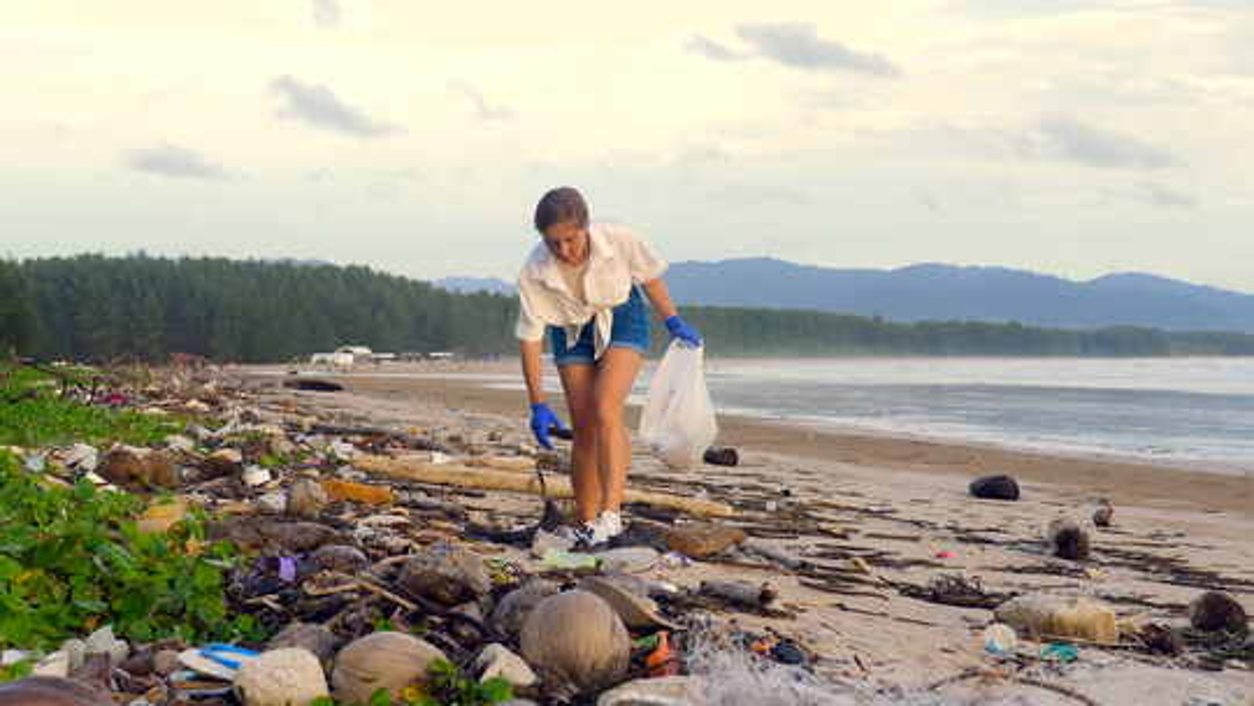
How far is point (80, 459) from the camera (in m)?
7.29
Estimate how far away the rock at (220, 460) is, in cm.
762.9
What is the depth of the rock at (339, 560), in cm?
447.7
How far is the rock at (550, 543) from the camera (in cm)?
579.3
